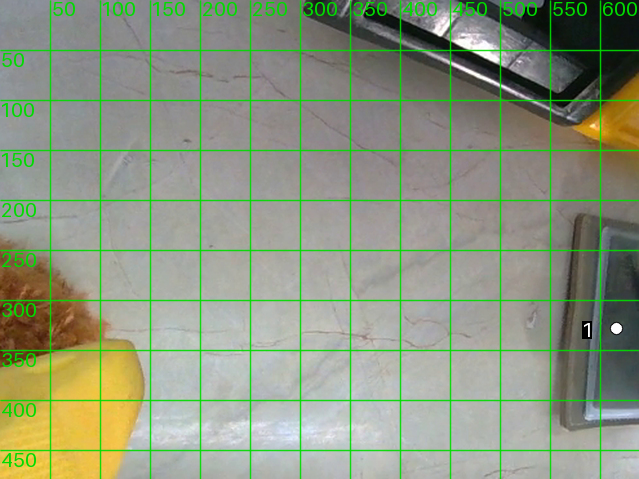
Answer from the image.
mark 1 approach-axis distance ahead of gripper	0.128 metres
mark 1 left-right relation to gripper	right
